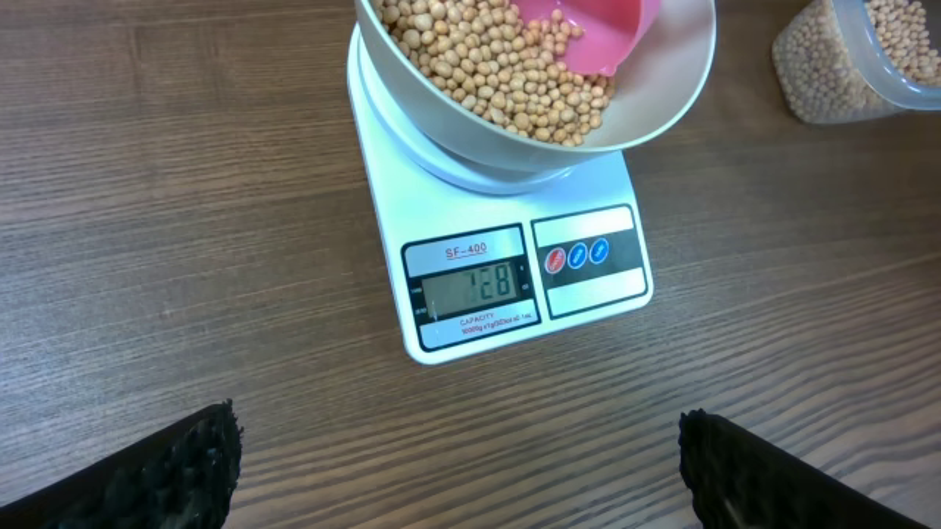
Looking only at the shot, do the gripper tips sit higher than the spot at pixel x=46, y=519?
Yes.
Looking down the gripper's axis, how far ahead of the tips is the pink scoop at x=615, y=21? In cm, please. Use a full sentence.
The pink scoop at x=615, y=21 lies ahead of the gripper tips, along the gripper axis, by 18.2 centimeters.
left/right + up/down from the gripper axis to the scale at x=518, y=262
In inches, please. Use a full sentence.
To center the scale at x=518, y=262 on the tool axis, the gripper moves 1.0 inches to the right and 1.6 inches down.
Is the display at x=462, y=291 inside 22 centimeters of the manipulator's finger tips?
Yes
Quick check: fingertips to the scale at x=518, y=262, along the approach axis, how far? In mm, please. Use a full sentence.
In the pointing direction, the distance still to close between the jaws and the scale at x=518, y=262 is 161 millimeters.
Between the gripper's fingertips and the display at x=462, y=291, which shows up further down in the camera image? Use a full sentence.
The gripper's fingertips are further down in the camera image.
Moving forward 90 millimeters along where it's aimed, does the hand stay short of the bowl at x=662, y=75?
Yes
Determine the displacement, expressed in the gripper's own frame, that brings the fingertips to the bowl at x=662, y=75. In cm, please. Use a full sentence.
Using the gripper's own axes, the move from the fingertips to the bowl at x=662, y=75 is 9.2 centimeters to the right, 5.4 centimeters up and 17.6 centimeters forward.
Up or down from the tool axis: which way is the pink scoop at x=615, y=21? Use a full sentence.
In gripper coordinates, pointing straight at the pink scoop at x=615, y=21 requires the gripper to move up.
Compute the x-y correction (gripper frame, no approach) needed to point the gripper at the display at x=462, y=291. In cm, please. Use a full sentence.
In gripper coordinates, pointing the fingers straight at the display at x=462, y=291 calls for a shift of 0.5 centimeters to the left and 4.8 centimeters down.
